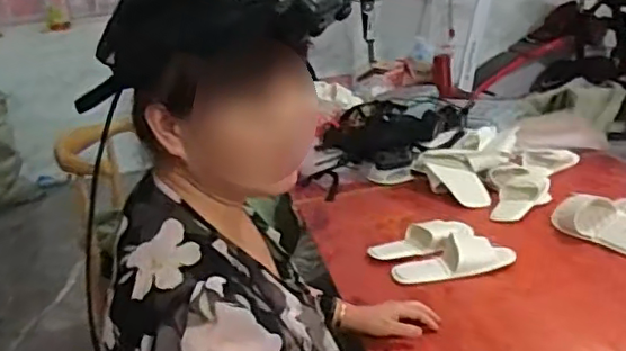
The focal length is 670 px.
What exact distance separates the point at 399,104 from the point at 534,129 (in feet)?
1.43

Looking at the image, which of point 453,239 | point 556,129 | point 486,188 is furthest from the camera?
point 556,129

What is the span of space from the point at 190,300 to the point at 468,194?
1119 mm

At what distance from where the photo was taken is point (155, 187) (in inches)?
30.60

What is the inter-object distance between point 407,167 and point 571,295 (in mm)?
744

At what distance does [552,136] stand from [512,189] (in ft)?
1.83

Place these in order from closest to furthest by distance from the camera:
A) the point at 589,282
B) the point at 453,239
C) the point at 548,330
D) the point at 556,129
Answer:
the point at 548,330 < the point at 589,282 < the point at 453,239 < the point at 556,129

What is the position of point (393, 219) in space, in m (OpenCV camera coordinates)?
(0.193, 0.107, 1.604)

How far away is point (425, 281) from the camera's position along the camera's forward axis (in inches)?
51.31

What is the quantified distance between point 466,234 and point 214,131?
0.83 metres

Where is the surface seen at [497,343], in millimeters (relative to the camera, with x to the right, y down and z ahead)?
(298, 273, 1085)

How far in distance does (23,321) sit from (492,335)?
1.74 m

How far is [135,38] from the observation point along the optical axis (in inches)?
27.08

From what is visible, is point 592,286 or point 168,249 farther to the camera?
point 592,286

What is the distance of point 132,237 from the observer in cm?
75.5

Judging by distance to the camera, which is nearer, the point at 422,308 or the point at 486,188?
the point at 422,308

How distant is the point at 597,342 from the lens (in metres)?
1.05

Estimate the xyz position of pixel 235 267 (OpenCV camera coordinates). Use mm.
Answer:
(-83, 98, 717)

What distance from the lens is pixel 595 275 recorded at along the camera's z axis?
4.088 ft

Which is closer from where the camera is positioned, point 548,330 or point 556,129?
point 548,330

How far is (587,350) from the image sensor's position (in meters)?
1.04

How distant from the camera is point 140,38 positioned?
68.5cm

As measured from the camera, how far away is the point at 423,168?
1806mm
